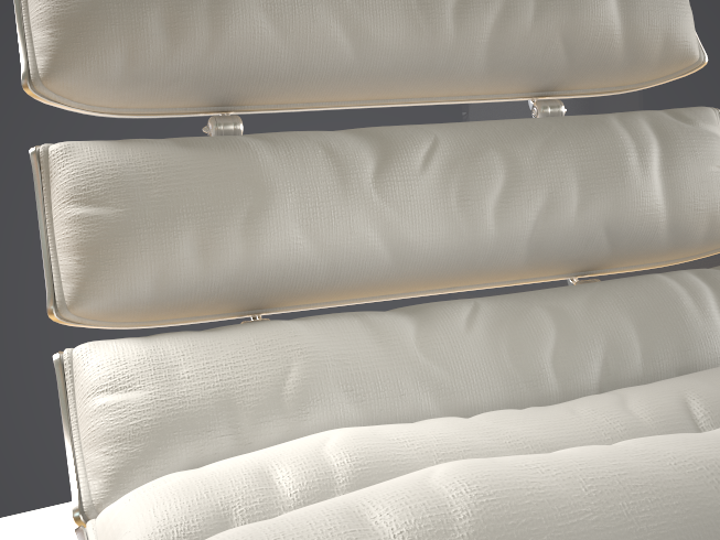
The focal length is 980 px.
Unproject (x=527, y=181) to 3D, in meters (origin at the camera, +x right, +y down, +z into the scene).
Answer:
(0.12, -0.07, 0.72)

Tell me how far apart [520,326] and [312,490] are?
0.23 metres

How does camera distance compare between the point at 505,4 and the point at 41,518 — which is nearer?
the point at 505,4

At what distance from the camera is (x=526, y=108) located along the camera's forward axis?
145 centimetres

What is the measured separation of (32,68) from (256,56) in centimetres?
15

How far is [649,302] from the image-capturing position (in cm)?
70

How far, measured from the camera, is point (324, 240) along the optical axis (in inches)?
26.3

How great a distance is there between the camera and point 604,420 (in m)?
0.57

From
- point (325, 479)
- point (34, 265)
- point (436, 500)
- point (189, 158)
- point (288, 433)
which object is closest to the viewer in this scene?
point (436, 500)

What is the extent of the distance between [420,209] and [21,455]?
67cm

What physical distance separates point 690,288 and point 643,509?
0.38m

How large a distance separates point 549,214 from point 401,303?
2.15ft

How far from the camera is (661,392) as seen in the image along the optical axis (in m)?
0.60

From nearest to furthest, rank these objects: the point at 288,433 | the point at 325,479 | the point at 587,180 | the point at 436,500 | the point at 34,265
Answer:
the point at 436,500
the point at 325,479
the point at 288,433
the point at 587,180
the point at 34,265

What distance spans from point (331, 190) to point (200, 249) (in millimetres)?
99

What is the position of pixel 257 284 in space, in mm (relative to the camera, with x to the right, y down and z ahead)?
(-70, 10, 670)

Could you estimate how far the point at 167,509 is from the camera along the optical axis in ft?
1.58

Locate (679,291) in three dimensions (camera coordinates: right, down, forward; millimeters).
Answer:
(233, 16, 714)

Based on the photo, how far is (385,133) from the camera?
72cm

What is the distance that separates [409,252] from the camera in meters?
0.70

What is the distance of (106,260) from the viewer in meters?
0.63

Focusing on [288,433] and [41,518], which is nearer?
[288,433]

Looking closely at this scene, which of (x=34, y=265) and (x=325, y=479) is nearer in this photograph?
(x=325, y=479)
